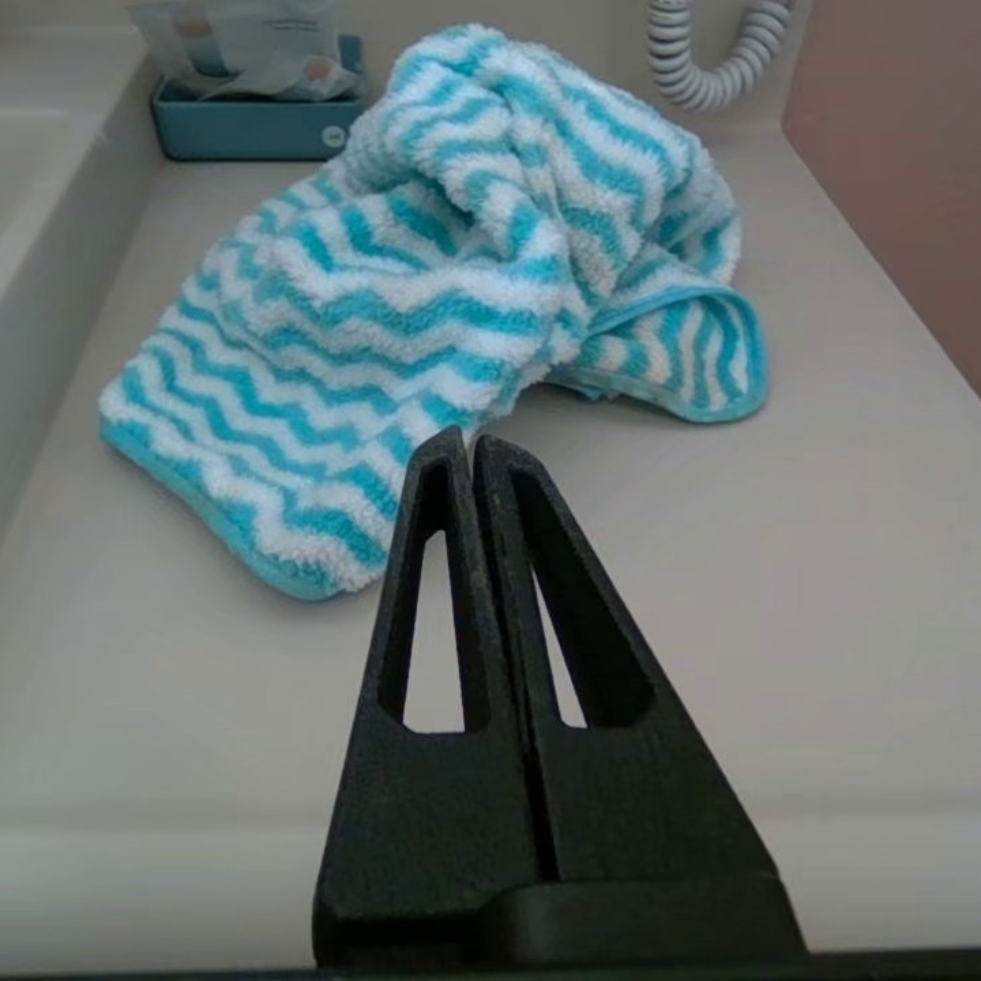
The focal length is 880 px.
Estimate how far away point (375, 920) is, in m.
0.07
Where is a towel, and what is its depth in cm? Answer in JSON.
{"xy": [499, 254], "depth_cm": 27.0}
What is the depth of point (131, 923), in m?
0.20
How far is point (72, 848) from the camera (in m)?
0.21
